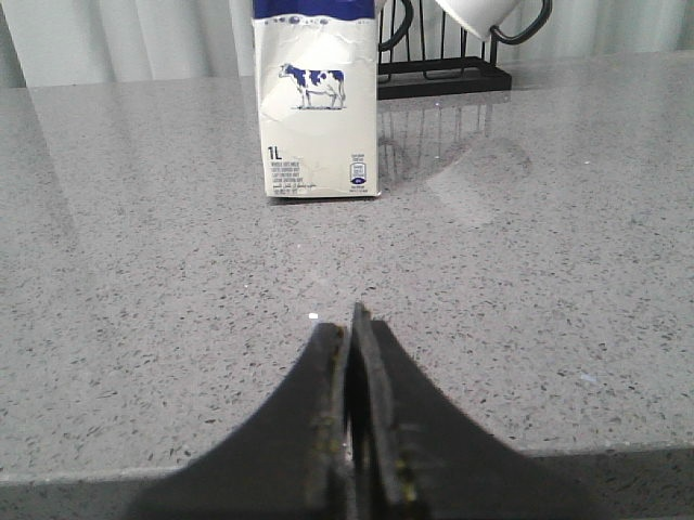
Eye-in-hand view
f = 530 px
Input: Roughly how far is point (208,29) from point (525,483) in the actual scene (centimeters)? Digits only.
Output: 76.7
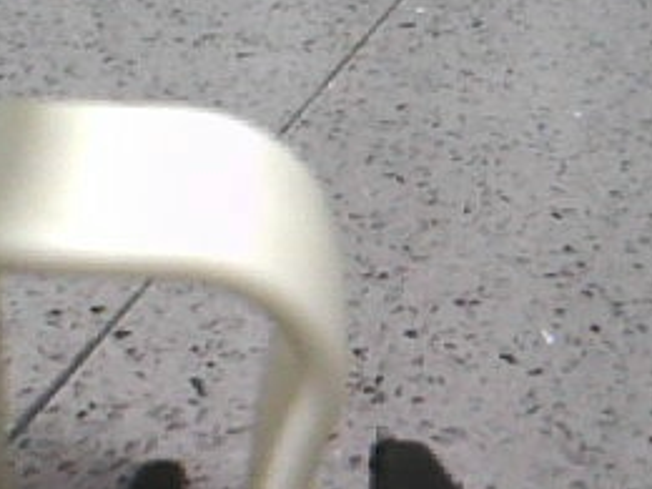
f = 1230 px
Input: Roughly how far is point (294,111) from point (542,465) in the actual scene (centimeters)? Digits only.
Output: 10.0
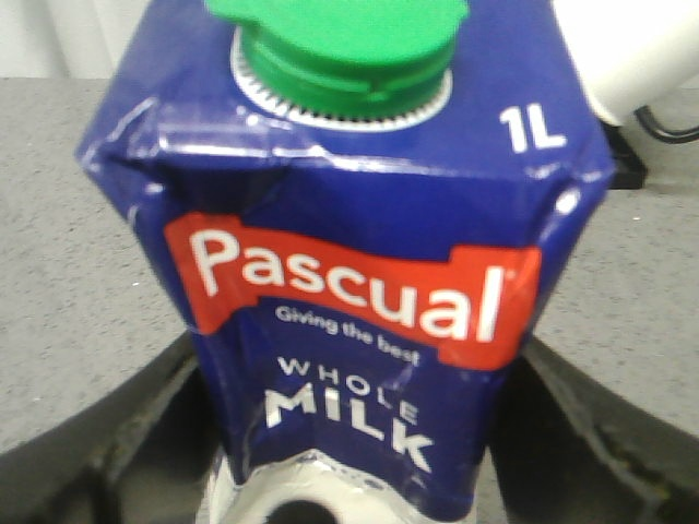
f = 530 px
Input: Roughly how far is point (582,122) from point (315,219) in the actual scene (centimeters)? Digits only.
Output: 3.3
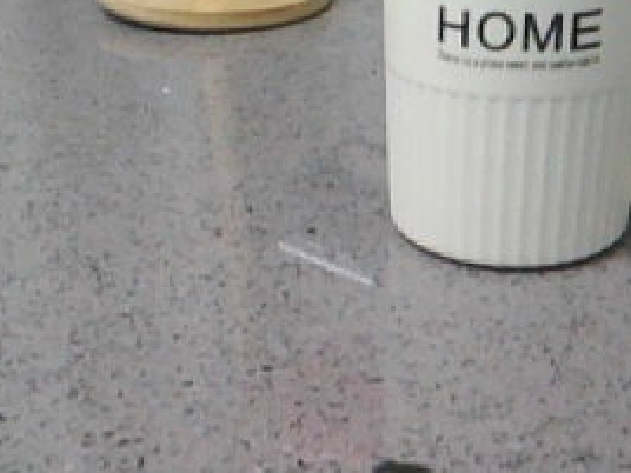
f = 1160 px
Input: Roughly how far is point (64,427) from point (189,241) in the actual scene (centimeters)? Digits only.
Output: 10.0
